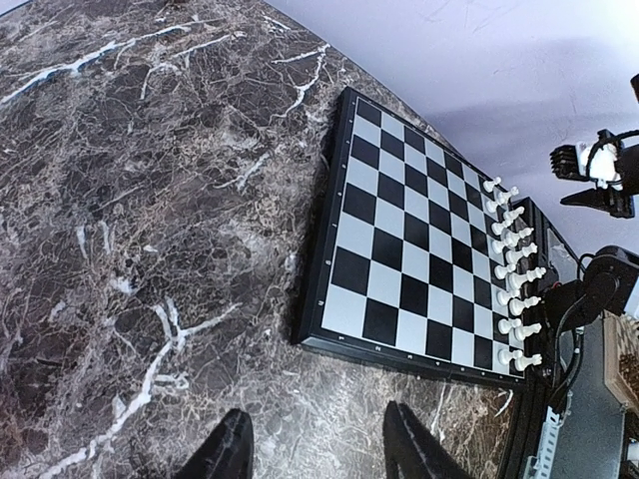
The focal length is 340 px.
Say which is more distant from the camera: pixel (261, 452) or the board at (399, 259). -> board at (399, 259)
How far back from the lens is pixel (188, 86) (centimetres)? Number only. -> 27.5
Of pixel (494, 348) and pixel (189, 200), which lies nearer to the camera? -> pixel (189, 200)
